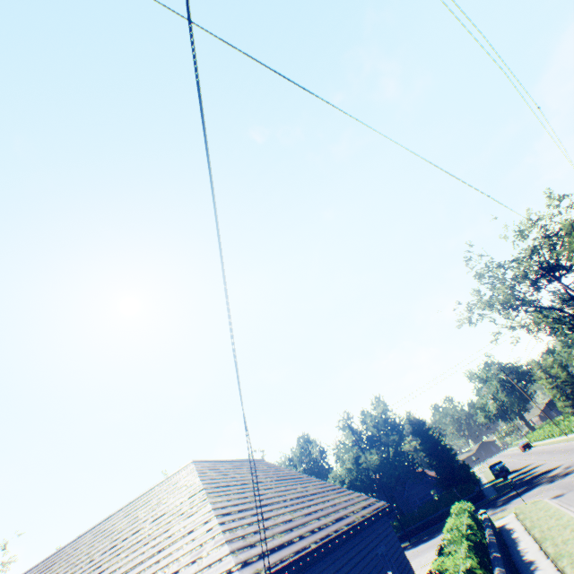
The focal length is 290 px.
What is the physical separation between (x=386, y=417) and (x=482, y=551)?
30.6 metres

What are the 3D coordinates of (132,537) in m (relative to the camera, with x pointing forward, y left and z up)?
(9.07, 4.89, -7.92)

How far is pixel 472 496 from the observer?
29.8 m

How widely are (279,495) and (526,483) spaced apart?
28.3 m

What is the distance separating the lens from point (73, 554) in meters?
11.3

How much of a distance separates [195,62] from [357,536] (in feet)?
40.4

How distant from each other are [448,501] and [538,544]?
24.1 metres

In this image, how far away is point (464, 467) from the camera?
3359 cm

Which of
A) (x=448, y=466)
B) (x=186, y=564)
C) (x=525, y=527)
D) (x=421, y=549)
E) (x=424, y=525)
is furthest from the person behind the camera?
(x=448, y=466)

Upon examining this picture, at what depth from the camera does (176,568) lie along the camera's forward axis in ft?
20.1

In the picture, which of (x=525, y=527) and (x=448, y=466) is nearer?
(x=525, y=527)

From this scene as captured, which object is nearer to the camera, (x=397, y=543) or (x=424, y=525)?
(x=397, y=543)

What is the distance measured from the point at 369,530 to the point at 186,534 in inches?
260

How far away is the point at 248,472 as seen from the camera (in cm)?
1240

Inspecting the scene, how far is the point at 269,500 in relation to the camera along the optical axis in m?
9.11

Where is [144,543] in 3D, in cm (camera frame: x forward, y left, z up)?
(810, 401, -725)

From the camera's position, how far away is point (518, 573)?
10125 millimetres

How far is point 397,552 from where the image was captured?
10891mm

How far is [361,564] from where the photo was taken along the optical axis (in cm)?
825

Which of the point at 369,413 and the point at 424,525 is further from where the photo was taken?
the point at 369,413

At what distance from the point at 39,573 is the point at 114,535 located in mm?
5735

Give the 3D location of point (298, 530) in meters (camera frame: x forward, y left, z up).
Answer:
(7.26, -0.28, -6.16)

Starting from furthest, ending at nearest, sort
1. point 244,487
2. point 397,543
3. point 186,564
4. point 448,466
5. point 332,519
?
point 448,466, point 397,543, point 244,487, point 332,519, point 186,564
